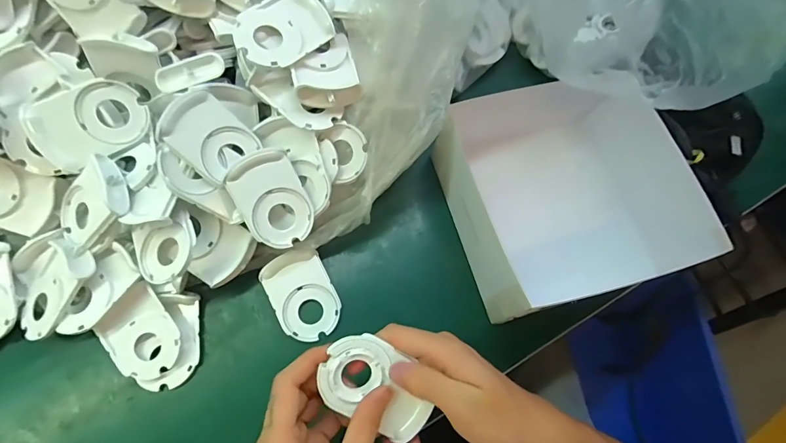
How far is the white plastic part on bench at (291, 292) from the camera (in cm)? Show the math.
Edge pixels: (278, 256), (318, 339)
Actual size: about 8.7 cm
Apparent size = sqrt((318 - 278)^2 + (339 - 256)^2) = 92 px
Focal length: about 400 px
Depth = focal length * actual size / apparent size = 400 * 8.7 / 92 = 37.8 cm
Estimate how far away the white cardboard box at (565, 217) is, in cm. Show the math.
Edge pixels: (458, 234), (688, 163)
Actual size: about 23.7 cm
Apparent size = sqrt((688 - 458)^2 + (234 - 163)^2) = 241 px
Depth = focal length * actual size / apparent size = 400 * 23.7 / 241 = 39.3 cm
